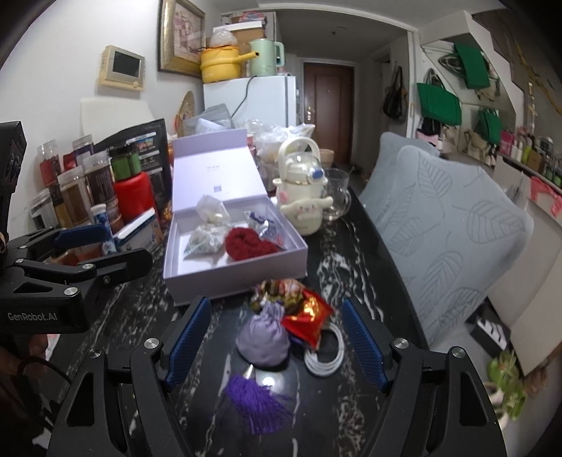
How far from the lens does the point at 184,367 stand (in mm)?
74

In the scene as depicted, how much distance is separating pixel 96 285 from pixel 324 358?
0.245 metres

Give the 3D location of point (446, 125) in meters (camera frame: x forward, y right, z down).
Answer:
(1.277, 1.521, -1.021)

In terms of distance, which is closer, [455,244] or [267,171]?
[455,244]

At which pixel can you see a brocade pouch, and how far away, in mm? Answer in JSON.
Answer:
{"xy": [281, 292], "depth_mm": 278}

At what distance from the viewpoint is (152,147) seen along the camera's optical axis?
46.8 cm

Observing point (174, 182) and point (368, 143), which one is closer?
point (174, 182)

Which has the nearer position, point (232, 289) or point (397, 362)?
point (397, 362)

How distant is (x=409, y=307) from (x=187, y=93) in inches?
36.24

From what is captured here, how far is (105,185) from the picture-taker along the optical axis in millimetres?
320

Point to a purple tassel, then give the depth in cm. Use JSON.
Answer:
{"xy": [256, 400], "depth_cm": 18.6}

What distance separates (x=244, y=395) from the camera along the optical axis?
18.8 centimetres

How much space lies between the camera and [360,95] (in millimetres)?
2878

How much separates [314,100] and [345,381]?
410.8 cm

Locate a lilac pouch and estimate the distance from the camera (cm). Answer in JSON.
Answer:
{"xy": [263, 338], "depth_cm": 21.8}

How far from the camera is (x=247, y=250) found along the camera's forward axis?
1.121 feet

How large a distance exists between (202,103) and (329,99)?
9.980ft

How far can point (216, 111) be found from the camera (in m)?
0.650

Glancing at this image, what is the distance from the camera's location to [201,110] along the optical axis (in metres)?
1.113

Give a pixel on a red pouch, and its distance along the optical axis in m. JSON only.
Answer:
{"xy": [307, 316], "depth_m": 0.238}

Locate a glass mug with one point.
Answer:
[334, 194]

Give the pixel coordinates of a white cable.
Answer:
(325, 355)

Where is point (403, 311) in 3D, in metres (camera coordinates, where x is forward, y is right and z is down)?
(0.279, 0.195, 0.111)
